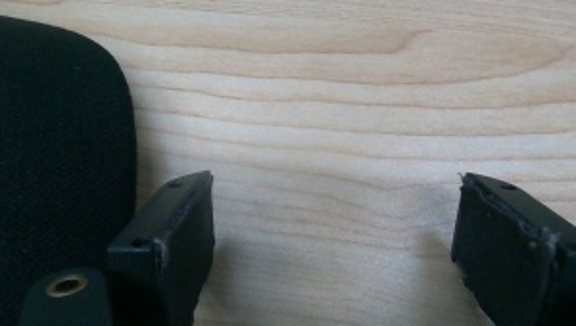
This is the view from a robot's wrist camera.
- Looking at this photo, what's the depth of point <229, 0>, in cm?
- 16.8 cm
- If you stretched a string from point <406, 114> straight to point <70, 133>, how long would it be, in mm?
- 110 mm
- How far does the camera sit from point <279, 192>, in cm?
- 13.9 cm
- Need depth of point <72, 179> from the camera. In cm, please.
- 12.5 cm
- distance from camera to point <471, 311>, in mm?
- 123 mm
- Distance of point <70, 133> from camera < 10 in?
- yes
